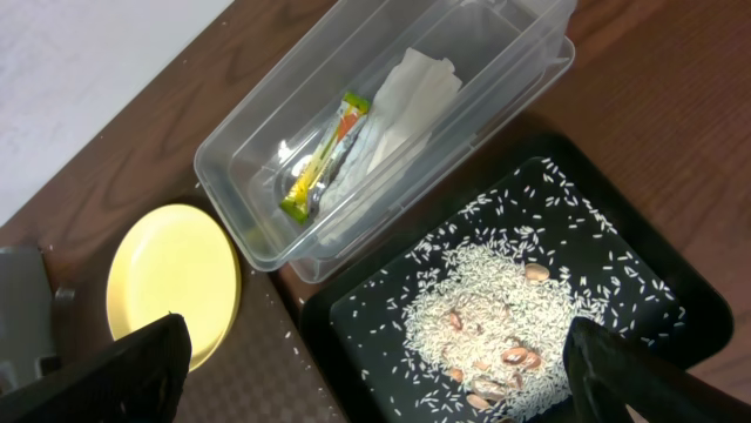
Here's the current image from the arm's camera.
Would turning the camera right reduce the error in centring the pale-yellow plate located at [173, 272]? Return JSON.
=> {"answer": "no"}
Of the two upright gridlines in a rule-of-thirds overlay, which one, left or right, is more distant from the pale-yellow plate located at [173, 272]? Return JSON.
=> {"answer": "right"}
